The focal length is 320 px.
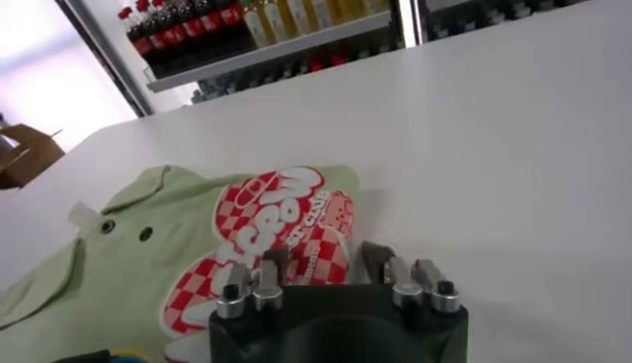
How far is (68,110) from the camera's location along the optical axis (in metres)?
2.193

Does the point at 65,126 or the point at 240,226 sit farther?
the point at 65,126

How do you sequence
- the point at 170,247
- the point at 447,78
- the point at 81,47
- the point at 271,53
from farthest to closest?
1. the point at 81,47
2. the point at 271,53
3. the point at 447,78
4. the point at 170,247

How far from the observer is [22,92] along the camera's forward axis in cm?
214.6

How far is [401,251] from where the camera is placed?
21.4 centimetres

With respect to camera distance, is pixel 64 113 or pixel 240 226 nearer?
pixel 240 226

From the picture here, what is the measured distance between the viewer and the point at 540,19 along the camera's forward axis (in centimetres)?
40.8

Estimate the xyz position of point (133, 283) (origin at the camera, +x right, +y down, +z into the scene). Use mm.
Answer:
(-145, 79, 251)

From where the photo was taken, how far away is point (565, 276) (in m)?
0.171

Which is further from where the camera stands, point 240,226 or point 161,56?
point 161,56

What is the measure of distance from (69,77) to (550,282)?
261.8cm

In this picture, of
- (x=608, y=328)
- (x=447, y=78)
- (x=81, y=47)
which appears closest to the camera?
(x=608, y=328)

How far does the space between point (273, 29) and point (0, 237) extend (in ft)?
2.792

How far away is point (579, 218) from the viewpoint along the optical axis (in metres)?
0.193

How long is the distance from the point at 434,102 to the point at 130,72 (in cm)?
209.6

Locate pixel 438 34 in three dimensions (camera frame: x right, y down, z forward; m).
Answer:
(0.393, -0.490, 1.058)

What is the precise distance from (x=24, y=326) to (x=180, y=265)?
147 mm

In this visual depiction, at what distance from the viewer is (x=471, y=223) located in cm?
21.4

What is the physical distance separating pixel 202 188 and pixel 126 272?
0.095 metres

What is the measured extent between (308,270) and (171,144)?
0.368 m

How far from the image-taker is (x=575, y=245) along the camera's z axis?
0.597 ft

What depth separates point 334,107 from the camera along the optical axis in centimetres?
40.5

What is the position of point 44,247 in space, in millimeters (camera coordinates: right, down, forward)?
(-314, 74, 367)
